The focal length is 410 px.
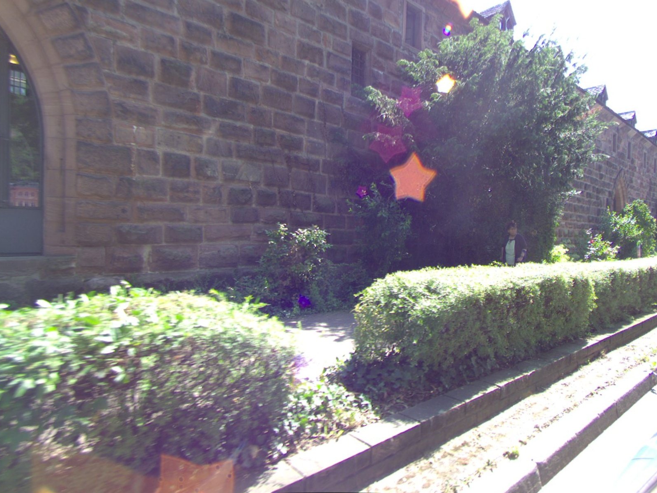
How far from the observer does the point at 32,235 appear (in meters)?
6.63

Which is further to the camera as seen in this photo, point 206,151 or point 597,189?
point 597,189

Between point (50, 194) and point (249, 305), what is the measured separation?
141 inches

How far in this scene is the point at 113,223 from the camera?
22.6 ft

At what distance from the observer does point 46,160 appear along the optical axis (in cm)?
652

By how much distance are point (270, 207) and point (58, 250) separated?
400cm

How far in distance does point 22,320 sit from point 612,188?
29.5 meters

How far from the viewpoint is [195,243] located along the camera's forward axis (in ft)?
25.7

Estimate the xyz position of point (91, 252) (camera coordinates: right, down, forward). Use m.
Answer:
(-3.86, 0.10, 6.65)

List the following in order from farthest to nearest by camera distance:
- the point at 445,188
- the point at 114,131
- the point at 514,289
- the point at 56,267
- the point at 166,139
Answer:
the point at 445,188, the point at 166,139, the point at 114,131, the point at 56,267, the point at 514,289

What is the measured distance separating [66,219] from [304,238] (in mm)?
3855

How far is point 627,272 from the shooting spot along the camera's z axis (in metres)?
6.05

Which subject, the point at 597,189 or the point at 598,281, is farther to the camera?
the point at 597,189

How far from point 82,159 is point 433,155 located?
7215 mm

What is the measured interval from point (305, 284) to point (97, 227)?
3592mm

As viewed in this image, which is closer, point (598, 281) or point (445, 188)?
point (598, 281)

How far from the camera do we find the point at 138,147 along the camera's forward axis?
712 cm

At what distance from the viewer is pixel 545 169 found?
10390mm

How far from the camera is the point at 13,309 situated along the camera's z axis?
6.04 m

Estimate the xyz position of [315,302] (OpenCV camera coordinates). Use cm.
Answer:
(-22, 97, 731)

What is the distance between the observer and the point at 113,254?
22.6 feet

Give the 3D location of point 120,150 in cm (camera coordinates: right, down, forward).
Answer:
(-350, -155, 688)

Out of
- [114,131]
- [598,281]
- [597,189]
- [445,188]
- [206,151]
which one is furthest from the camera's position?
[597,189]
